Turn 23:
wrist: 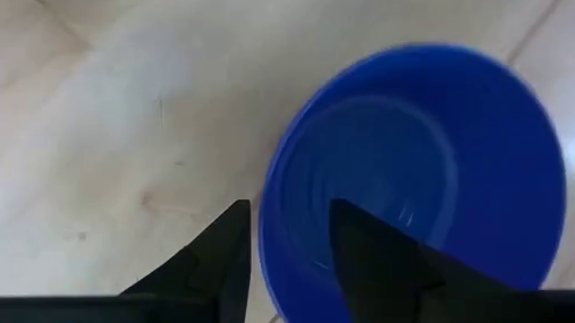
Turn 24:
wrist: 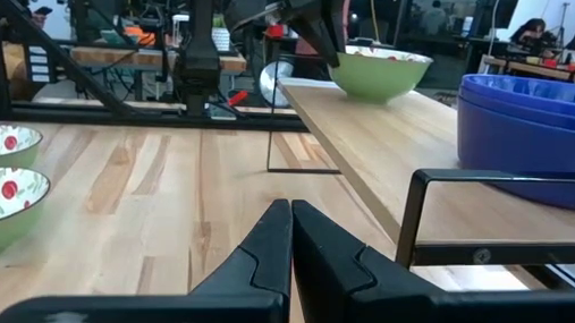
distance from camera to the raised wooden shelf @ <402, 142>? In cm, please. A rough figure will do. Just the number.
31

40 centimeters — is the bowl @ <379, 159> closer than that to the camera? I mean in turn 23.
Yes

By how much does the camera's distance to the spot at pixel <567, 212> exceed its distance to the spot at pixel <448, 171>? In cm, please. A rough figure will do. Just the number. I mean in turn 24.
4

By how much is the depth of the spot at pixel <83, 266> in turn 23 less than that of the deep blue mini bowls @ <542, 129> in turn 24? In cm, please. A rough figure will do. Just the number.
5

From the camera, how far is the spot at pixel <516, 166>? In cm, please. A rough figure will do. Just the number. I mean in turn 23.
16

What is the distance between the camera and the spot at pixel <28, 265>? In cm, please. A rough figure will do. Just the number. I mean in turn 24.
32

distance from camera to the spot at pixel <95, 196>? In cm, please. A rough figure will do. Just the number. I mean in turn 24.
45

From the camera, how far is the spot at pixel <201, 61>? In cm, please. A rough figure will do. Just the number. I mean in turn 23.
15

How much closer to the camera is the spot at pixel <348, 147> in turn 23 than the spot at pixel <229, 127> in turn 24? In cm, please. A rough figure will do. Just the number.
58

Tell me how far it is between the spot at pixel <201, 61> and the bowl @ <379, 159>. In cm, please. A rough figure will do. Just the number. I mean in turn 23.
9

